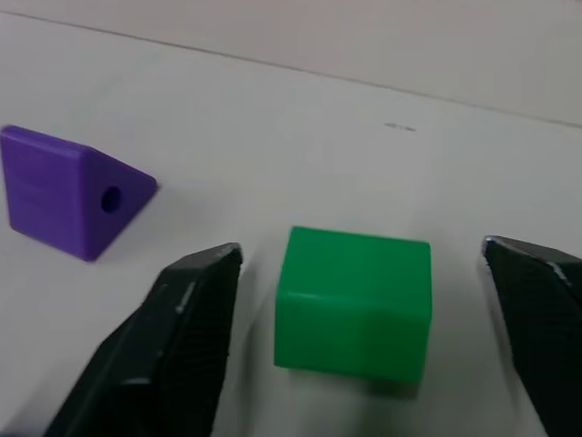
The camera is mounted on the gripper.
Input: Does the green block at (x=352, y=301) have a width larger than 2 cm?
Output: Yes.
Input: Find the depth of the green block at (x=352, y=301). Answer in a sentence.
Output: Along the camera's viewing axis, the green block at (x=352, y=301) is 8.1 cm out.
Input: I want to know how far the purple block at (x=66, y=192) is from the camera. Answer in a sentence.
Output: The distance between the camera and the purple block at (x=66, y=192) comes out to 11.0 cm.
